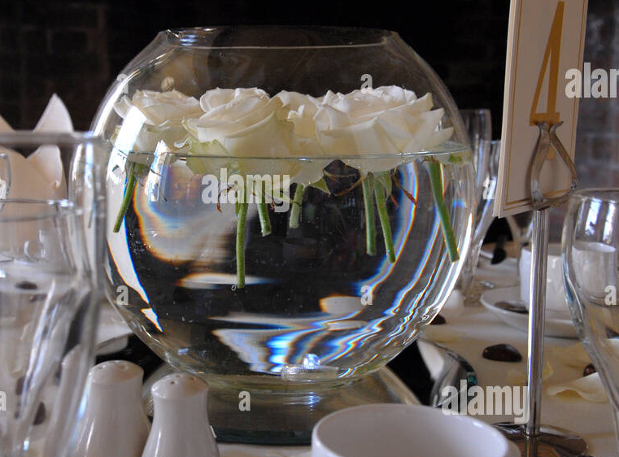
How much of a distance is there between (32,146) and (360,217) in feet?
1.00

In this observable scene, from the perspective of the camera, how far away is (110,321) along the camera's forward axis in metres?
0.91

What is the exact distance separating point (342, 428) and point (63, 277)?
165mm

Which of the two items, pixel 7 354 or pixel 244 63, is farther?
pixel 244 63

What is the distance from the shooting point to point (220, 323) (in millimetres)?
618

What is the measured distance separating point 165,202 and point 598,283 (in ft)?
0.97

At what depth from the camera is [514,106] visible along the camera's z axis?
0.61m

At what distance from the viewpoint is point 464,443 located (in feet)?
1.44

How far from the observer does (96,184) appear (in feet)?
1.13

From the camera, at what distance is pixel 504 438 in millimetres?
418

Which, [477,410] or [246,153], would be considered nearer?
[246,153]

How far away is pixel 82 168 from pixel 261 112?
0.76 feet

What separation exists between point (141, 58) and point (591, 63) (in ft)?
8.28

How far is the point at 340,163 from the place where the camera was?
0.59m

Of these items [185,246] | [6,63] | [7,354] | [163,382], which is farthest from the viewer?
[6,63]

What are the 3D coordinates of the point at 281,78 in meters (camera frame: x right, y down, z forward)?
(-0.02, -0.11, 0.65)

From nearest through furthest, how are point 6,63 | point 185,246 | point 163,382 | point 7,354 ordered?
point 7,354 < point 163,382 < point 185,246 < point 6,63

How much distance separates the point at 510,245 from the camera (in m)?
1.57

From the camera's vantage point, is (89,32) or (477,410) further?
(89,32)

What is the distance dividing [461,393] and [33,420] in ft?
1.43

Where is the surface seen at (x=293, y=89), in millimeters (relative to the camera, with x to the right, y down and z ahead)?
(-13, -106, 651)

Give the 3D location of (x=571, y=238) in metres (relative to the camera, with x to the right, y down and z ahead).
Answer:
(0.15, 0.01, 0.50)

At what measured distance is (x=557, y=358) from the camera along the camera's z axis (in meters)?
0.83
